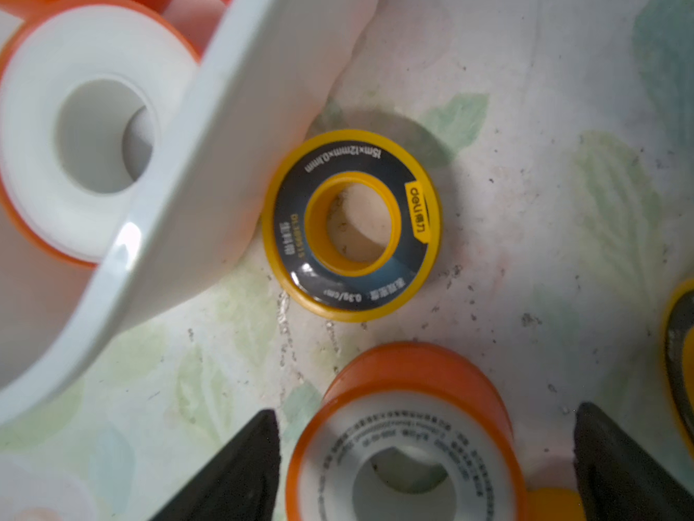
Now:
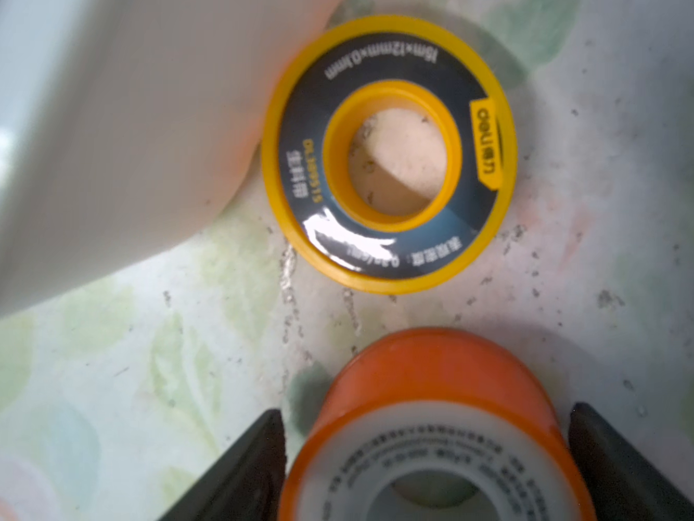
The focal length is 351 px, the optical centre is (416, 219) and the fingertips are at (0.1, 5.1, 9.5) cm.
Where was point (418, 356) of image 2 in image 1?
[386, 359]
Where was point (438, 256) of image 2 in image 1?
[388, 292]
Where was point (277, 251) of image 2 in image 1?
[275, 294]
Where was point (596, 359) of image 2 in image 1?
[525, 368]
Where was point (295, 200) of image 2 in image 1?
[286, 256]
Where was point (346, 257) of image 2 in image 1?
[323, 296]
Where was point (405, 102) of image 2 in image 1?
[361, 185]
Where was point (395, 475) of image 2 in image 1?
[372, 452]
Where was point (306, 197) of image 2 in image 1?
[293, 254]
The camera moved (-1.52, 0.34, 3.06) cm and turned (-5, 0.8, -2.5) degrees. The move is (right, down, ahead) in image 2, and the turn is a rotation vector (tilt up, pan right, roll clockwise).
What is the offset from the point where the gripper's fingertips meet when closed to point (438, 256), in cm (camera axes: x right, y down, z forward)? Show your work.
Match in image 1: (388, 292)
Lens distortion: small
Corrected for the turn = (388, 292) rotated by (5, -0.8, 2.5) degrees = (381, 259)
Shift in x = 381 - 438 = -57 px
Pixels from centre = 381 - 416 = -35 px
Depth = (focal length * move right - pixels from centre * move ahead) / shift = (351 * (-1.52) - (-35) * 3.06) / (-57) = (-533.52 - (-107.1)) / (-57) = -426.42 / (-57) = 7.5 cm
Right of the camera = (x - centre x) * depth / focal length = (438 - 416) * 7.5 / 351 = 0.5 cm
Down from the camera = (y - centre y) * depth / focal length = (256 - 219) * 7.5 / 351 = 0.8 cm
Offset = (right, down, depth) - fingertips = (0.5, 0.8, 7.5) - (0.1, 5.1, 9.5) = (0.4, -4.3, -2.0) cm
Between the fingers? no
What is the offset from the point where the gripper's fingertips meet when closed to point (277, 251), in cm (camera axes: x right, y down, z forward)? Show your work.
Match in image 1: (275, 294)
Lens distortion: small
Corrected for the turn = (275, 294) rotated by (5, -0.8, 2.5) degrees = (269, 257)
Shift in x = 269 - 277 = -8 px, too small to triangulate
Estimated depth ≈ 9.7 cm
Right of the camera = (x - centre x) * depth / focal length = (277 - 416) * 9.7 / 351 = -3.8 cm
Down from the camera = (y - centre y) * depth / focal length = (251 - 219) * 9.7 / 351 = 0.9 cm
Offset = (right, down, depth) - fingertips = (-3.8, 0.9, 9.7) - (0.1, 5.1, 9.5) = (-3.9, -4.2, 0.2) cm
Between the fingers? no
